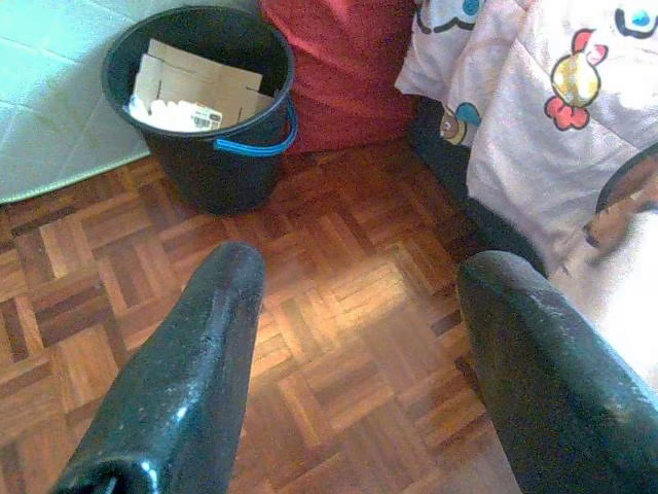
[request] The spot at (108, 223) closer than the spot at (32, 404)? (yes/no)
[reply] no
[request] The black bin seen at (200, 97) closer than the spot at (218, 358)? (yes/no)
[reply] no
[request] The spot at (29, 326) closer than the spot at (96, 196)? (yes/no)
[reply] yes
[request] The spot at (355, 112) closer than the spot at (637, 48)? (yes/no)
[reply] no
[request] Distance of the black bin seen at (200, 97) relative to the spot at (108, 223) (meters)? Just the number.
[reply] 0.321
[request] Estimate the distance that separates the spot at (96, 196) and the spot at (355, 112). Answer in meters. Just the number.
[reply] 0.575
